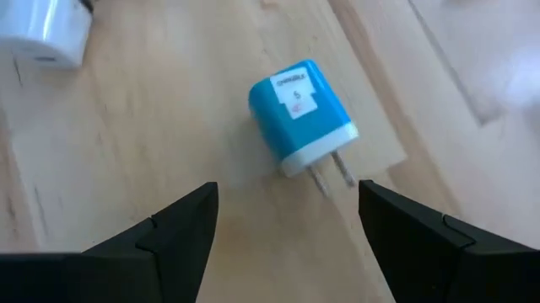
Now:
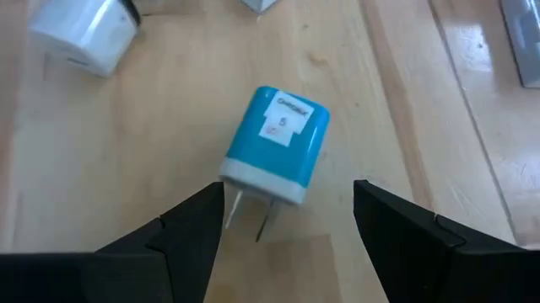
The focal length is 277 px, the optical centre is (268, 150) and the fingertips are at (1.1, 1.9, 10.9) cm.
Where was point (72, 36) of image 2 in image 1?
[34, 34]
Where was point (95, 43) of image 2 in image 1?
[57, 36]
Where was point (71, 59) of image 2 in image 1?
[37, 57]
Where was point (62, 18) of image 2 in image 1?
[18, 18]
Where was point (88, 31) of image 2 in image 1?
[46, 26]
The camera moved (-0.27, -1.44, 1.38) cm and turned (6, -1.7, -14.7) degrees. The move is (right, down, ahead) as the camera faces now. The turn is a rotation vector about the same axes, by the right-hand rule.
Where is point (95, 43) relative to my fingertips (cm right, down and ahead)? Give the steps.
Same point in image 1: (57, 36)
Lens distortion: small
Without the rotation = (57, 36) rotated by (-6, 1.7, 14.7) degrees = (108, 25)
Parallax in y = 25 - 43 = -18 px
Pixels from centre = 25 - 150 = -125 px
Depth = (focal length · move down - pixels from centre · move ahead) / parallax = (277 · (-1.44) - (-125) · 1.38) / (-18) = (-398.88 - (-172.5)) / (-18) = -226.38 / (-18) = 12.6 cm
Right of the camera = (x - centre x) · depth / focal length = (95 - 268) · 12.6 / 277 = -7.9 cm
Down from the camera = (y - centre y) · depth / focal length = (43 - 150) · 12.6 / 277 = -4.9 cm
Offset = (right, down, depth) - fingertips = (-7.9, -4.9, 12.6) - (1.1, 1.9, 10.9) = (-9.0, -6.8, 1.7) cm
Between the fingers? no
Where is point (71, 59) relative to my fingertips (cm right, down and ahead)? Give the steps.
Same point in image 1: (37, 57)
Lens distortion: small
Without the rotation = (37, 57) rotated by (-6, 1.7, 14.7) degrees = (84, 39)
Parallax in y = 39 - 59 = -20 px
Pixels from centre = 39 - 150 = -111 px
Depth = (focal length · move down - pixels from centre · move ahead) / parallax = (277 · (-1.44) - (-111) · 1.38) / (-20) = (-398.88 - (-153.18)) / (-20) = -245.7 / (-20) = 12.3 cm
Right of the camera ≈ -8.9 cm
Down from the camera ≈ -4.1 cm
Offset = (right, down, depth) - fingertips = (-8.9, -4.1, 12.3) - (1.1, 1.9, 10.9) = (-10.0, -6.0, 1.4) cm
Between the fingers? no
